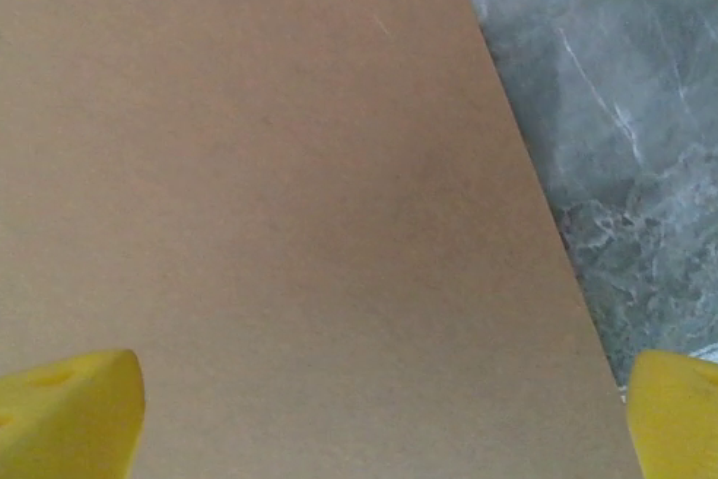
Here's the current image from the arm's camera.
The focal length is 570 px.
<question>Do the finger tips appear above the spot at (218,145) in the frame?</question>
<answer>no</answer>
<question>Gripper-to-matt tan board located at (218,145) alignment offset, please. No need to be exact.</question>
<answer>left: 4 centimetres, up: 2 centimetres</answer>
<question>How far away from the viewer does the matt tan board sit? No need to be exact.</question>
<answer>13 centimetres</answer>
